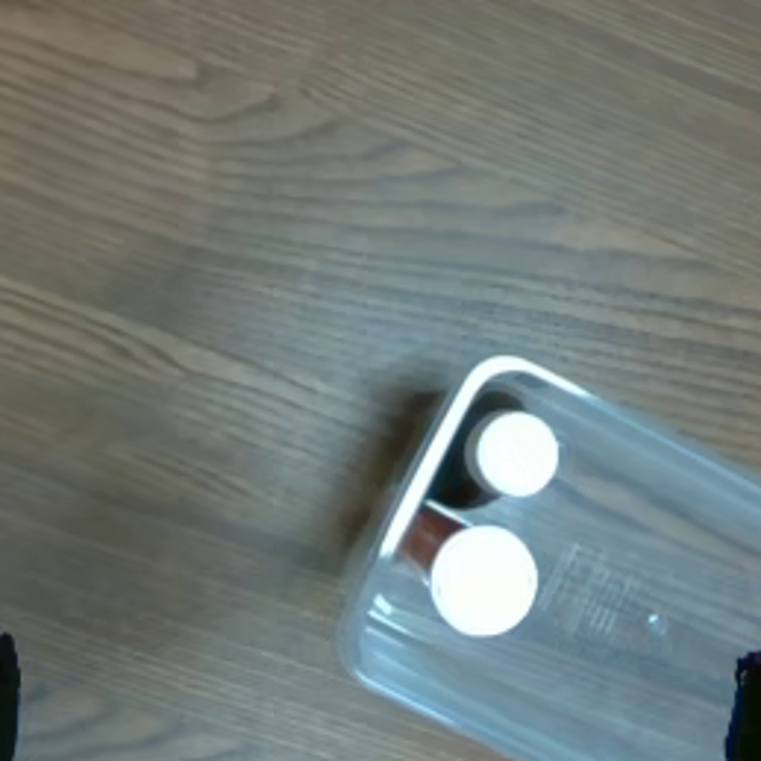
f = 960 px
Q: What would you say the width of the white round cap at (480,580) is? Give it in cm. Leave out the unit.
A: 3
